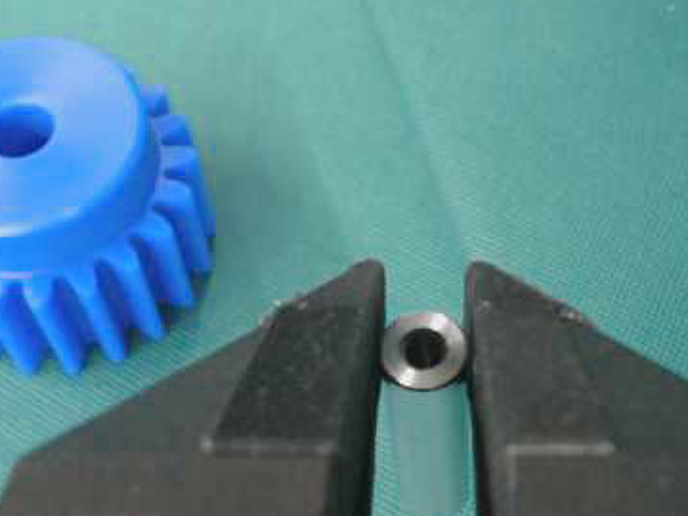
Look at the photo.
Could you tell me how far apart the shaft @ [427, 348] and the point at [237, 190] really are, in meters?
0.150 m
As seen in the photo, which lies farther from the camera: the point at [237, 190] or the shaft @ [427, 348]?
the point at [237, 190]
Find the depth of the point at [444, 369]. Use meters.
0.142 m
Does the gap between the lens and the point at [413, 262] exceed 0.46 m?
no
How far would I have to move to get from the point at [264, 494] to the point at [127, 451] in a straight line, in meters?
0.013 m
